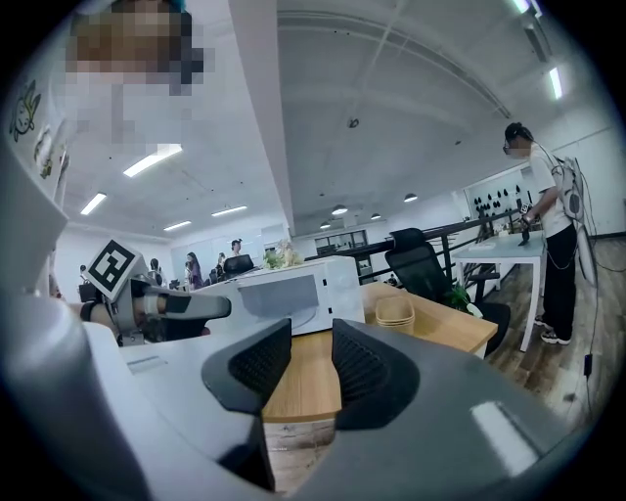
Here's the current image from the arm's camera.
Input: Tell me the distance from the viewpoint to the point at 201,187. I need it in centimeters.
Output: 316.4 cm, roughly.
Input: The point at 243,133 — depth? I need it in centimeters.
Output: Roughly 217.0 cm.
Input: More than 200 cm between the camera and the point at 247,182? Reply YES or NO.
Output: YES.
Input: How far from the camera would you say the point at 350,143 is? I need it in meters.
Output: Around 2.677 m.
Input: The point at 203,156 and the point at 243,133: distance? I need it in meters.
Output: Straight line: 1.000 m.
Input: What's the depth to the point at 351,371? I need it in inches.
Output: Its depth is about 2.9 in.
